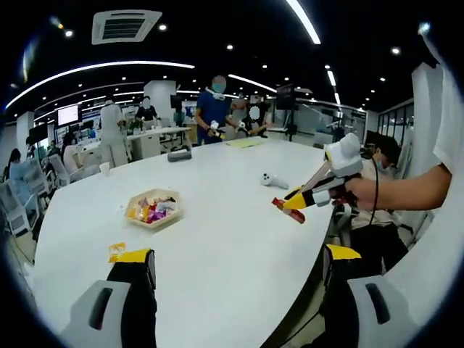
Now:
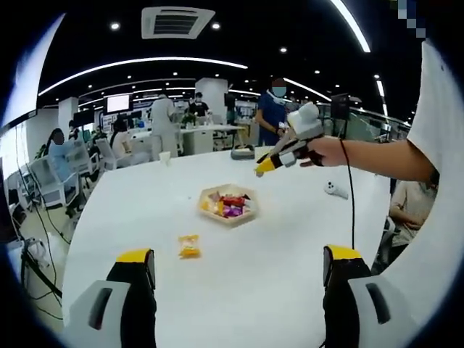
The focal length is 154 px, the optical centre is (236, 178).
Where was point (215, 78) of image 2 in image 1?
[163, 80]
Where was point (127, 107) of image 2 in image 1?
[76, 118]
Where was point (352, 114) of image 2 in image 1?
[304, 106]
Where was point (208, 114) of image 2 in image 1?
[155, 118]
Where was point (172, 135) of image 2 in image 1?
[121, 143]
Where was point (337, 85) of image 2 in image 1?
[286, 78]
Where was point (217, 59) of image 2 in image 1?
[164, 60]
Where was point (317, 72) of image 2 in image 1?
[264, 66]
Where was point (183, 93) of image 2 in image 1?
[132, 98]
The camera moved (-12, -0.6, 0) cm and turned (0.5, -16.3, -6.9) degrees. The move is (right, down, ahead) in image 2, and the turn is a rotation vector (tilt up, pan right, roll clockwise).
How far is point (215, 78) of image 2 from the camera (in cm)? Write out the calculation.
In image 1: (163, 80)
Lens distortion: too large to triangulate
Depth by eye ≈ 509.4 cm
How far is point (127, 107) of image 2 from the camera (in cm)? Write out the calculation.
In image 1: (76, 118)
Lens distortion: too large to triangulate
Depth by eye ≈ 204.3 cm
